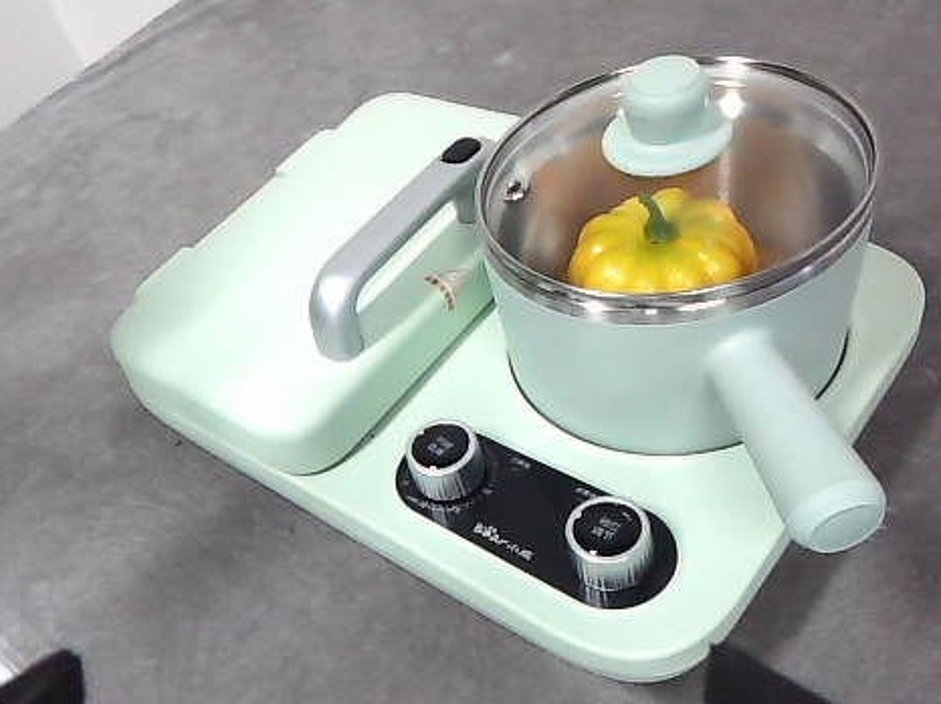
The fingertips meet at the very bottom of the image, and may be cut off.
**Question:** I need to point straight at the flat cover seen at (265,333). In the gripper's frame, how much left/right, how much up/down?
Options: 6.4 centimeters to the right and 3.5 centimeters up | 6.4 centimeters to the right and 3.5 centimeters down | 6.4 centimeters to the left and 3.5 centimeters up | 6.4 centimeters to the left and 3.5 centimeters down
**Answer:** 6.4 centimeters to the left and 3.5 centimeters down

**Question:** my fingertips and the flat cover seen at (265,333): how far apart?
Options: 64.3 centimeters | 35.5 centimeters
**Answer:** 35.5 centimeters

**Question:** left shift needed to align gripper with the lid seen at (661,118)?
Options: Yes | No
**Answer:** No

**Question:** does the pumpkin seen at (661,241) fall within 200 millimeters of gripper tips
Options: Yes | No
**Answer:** No

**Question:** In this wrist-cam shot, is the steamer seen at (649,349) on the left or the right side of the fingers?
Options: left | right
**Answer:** right

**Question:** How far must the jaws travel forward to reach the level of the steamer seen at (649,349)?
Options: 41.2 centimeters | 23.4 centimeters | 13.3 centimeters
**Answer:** 23.4 centimeters

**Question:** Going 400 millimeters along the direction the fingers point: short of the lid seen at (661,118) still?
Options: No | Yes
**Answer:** No

